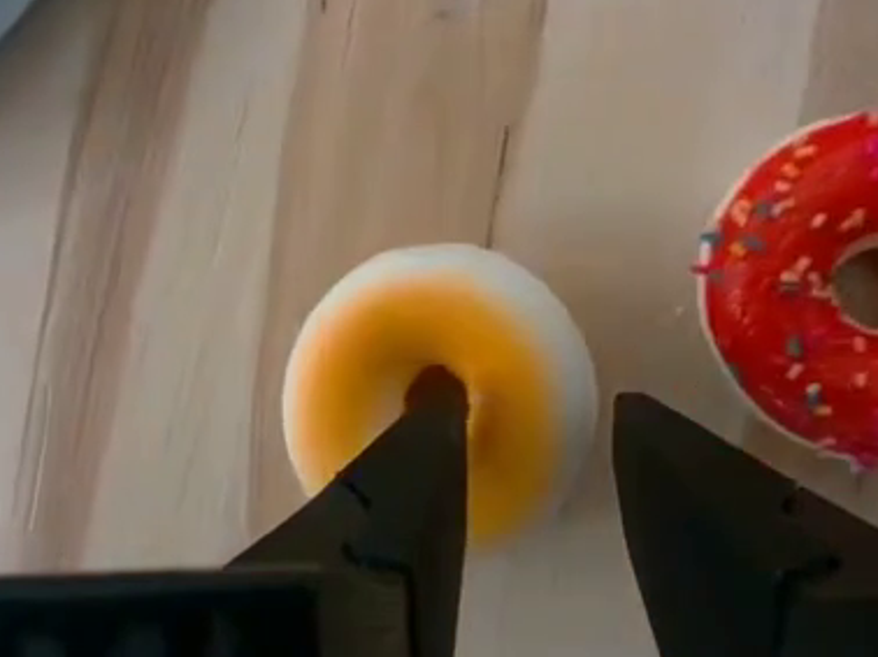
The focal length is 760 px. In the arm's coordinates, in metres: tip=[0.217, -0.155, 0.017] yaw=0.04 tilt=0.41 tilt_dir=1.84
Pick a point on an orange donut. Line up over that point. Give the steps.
Orange donut: pixel (440, 305)
Spot straight below the gripper: (549, 419)
Gap right in the picture ≈ -0.015 m
Gap up in the picture ≈ 0.017 m
Picture right, in the arm's axes = (cos(yaw), sin(yaw)) = (cos(0.04), sin(0.04)) = (0.999, 0.040)
Picture up, in the arm's axes = (-sin(yaw), cos(yaw)) = (-0.040, 0.999)
Move = gap right · picture right + gap up · picture up = -0.015 · (0.999, 0.040) + 0.017 · (-0.040, 0.999) = (-0.016, 0.016) m
Target = tip + move = (0.217, -0.155) + (-0.016, 0.016) = (0.201, -0.139) m
Length of the move = √((-0.016)² + 0.016²) = 0.023 m
Lined up already (within 0.02 m)? 0.023 ≥ 0.02, so no
